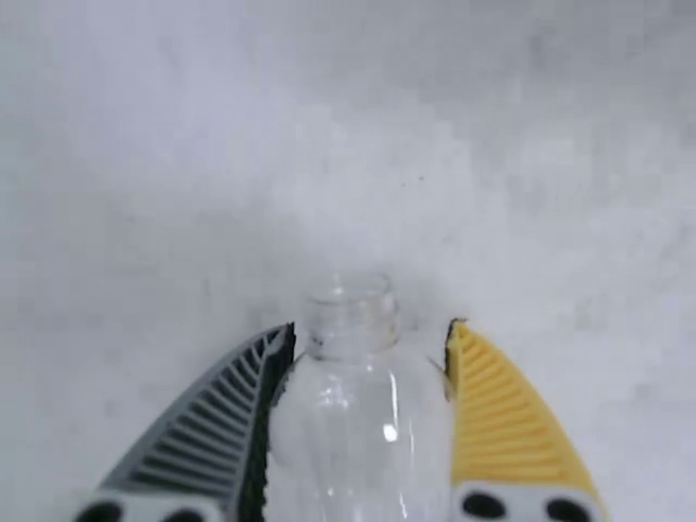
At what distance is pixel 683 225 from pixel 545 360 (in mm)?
53

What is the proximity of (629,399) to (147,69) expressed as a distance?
0.166 metres

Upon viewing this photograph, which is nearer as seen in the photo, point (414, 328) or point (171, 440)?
point (171, 440)

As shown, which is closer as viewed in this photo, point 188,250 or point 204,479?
point 204,479

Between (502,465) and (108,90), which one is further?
(108,90)

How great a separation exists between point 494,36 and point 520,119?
0.89 inches

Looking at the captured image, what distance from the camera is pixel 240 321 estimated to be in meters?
0.145

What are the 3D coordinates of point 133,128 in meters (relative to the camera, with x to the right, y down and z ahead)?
(-0.060, -0.037, 0.138)

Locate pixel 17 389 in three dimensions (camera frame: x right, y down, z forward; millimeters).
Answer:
(-100, 39, 150)

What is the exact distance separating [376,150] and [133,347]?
0.303 ft

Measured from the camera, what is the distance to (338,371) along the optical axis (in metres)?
0.108

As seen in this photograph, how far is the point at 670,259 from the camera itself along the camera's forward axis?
0.137 metres

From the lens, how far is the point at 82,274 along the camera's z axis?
144 mm

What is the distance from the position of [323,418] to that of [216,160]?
0.253ft

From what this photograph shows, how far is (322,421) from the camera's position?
10.4 centimetres

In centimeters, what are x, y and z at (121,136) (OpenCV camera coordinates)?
(-6.3, -3.5, 13.8)

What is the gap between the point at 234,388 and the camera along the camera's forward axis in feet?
0.336

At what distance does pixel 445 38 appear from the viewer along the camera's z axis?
13.1 centimetres

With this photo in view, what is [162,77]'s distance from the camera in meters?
0.135

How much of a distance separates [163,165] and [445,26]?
86 mm

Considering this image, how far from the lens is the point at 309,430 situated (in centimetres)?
10.3
